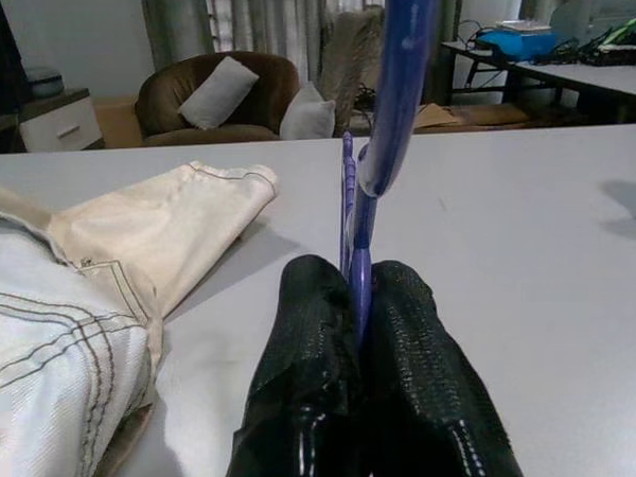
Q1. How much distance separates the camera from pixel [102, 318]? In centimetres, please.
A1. Roughly 17.1 cm.

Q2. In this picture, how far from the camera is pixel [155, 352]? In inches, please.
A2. Looks like 9.7 in.

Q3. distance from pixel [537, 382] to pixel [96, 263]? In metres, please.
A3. About 0.302 m apart.

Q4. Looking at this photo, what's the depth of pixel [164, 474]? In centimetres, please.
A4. Close to 20.0 cm.

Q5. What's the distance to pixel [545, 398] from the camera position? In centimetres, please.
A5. Its depth is about 23.0 cm.

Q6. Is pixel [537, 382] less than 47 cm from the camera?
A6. Yes.

